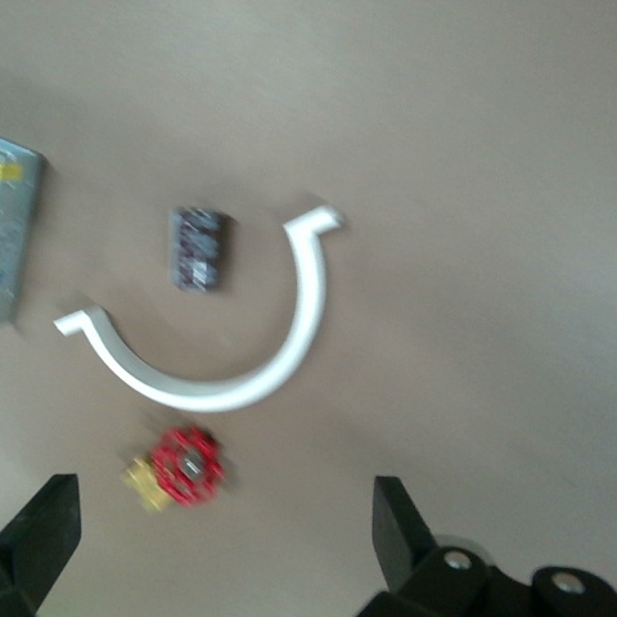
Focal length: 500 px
The distance separating the red valve from the fingertips is 0.174 m.
To line up with the dark chip, the gripper must shift left.
On the wrist cam picture, the dark chip is away from where the fingers aim, vertically, by 0.089 m up.
